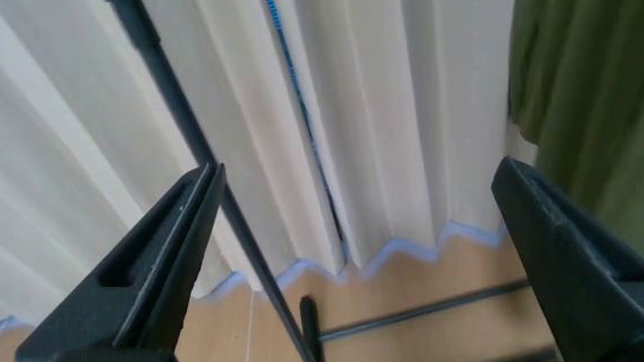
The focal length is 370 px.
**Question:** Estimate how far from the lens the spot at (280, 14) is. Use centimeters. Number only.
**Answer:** 53.6

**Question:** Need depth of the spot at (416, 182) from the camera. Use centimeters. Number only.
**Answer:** 75.1

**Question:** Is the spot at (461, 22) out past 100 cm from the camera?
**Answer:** No

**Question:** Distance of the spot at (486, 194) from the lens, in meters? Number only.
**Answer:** 0.864

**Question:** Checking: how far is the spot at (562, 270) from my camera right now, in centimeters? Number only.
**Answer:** 10.2

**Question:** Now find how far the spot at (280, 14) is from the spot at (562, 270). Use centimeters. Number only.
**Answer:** 52.5

